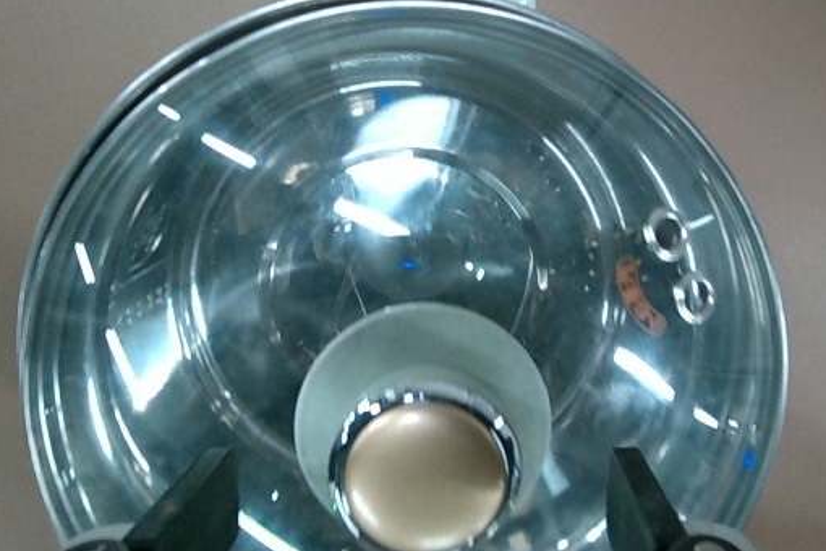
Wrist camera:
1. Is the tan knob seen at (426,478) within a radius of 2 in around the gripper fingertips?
yes
